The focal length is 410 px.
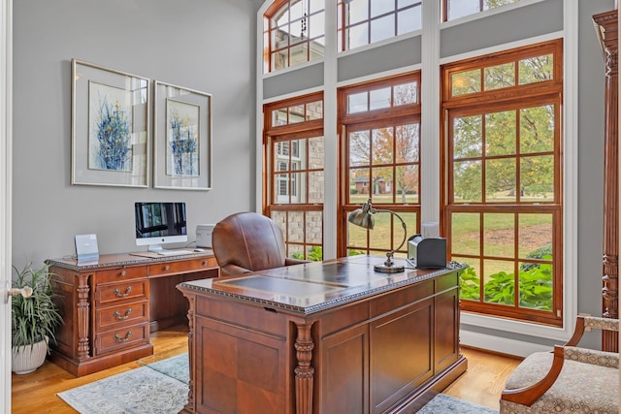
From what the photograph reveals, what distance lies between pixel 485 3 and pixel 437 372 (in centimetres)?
319

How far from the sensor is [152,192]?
424 cm

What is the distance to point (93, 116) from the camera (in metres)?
3.77

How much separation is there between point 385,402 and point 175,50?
13.3 ft

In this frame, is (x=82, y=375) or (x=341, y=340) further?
(x=82, y=375)

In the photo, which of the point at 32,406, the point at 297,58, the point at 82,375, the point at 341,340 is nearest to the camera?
the point at 341,340

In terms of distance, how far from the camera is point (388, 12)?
430cm

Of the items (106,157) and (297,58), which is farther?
(297,58)

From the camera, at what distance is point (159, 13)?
14.2ft

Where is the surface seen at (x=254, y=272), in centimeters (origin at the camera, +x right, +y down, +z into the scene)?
(-35, 42, 259)

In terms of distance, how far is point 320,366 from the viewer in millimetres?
1776

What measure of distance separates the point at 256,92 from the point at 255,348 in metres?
4.13

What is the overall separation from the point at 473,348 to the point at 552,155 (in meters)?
1.81

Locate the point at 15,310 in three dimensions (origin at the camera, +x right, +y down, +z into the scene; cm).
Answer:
(-219, 77, 302)

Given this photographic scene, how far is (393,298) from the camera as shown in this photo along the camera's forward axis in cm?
225

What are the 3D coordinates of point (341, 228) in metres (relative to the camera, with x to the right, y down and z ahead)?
(0.35, 0.24, 4.65)

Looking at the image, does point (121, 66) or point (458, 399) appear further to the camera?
point (121, 66)

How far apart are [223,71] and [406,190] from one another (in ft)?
8.70

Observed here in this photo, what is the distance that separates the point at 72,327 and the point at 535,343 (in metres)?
3.73

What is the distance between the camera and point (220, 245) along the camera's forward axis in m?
3.02

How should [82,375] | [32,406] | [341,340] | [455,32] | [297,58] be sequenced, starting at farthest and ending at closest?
[297,58], [455,32], [82,375], [32,406], [341,340]

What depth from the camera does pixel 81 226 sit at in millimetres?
3713

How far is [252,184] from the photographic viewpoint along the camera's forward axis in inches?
212
